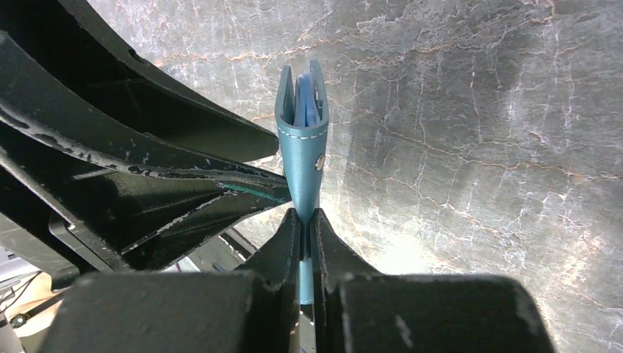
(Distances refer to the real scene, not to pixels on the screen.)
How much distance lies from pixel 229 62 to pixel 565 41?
247 mm

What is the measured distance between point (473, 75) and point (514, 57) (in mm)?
18

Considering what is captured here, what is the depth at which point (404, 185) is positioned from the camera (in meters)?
0.201

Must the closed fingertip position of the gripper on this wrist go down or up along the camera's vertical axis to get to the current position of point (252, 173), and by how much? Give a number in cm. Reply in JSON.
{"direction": "up", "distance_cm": 1.9}

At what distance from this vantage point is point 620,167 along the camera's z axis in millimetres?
127

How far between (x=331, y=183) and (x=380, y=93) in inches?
3.24

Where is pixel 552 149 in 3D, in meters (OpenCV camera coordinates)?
(0.109, -0.013, 0.141)

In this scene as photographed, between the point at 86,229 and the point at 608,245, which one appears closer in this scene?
the point at 86,229

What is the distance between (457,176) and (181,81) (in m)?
0.323

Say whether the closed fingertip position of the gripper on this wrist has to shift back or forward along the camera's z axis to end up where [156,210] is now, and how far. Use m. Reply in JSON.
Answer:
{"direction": "back", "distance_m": 0.018}

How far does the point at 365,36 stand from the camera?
0.188 meters

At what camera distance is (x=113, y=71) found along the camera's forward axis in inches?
4.75

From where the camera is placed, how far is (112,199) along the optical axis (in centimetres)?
12.1

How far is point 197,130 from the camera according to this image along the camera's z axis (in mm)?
151

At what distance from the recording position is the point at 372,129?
0.205 metres

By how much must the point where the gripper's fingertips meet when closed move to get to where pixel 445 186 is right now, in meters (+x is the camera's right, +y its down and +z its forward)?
(0.079, -0.012, 0.032)

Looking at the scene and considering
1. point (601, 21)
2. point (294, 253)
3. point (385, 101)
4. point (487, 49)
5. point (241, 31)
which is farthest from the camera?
point (241, 31)

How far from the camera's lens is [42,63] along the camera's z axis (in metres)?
0.110

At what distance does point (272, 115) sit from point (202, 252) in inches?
11.90

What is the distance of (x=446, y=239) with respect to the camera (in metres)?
0.192

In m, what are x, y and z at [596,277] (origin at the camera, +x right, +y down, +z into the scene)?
(0.131, 0.046, 0.144)

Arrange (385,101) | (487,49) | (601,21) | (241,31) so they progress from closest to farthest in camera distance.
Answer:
1. (601,21)
2. (487,49)
3. (385,101)
4. (241,31)

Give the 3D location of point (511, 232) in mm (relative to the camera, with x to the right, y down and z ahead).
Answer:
(105, 29, 164)

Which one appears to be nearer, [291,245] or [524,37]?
[291,245]

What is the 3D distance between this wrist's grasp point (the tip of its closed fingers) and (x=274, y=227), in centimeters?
18.4

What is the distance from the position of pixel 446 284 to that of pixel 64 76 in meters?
0.143

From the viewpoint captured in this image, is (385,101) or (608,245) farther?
(385,101)
